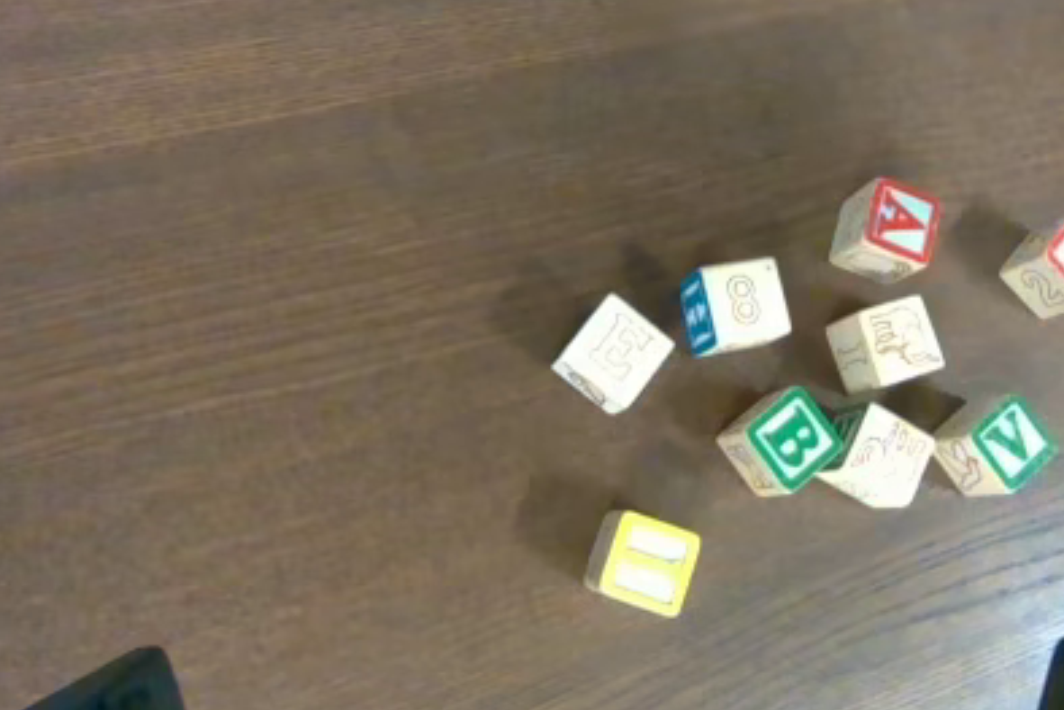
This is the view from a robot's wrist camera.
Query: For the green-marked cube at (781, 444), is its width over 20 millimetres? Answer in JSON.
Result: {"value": true}
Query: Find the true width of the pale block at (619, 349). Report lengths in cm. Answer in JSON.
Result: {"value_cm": 2.9}
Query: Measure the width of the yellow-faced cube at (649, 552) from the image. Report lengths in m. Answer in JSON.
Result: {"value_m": 0.035}
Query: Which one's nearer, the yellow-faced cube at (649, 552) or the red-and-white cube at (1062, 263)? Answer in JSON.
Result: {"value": "yellow-faced cube"}
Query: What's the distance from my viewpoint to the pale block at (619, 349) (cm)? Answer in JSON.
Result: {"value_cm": 31.7}
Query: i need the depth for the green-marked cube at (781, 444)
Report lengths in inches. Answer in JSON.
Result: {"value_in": 12.8}
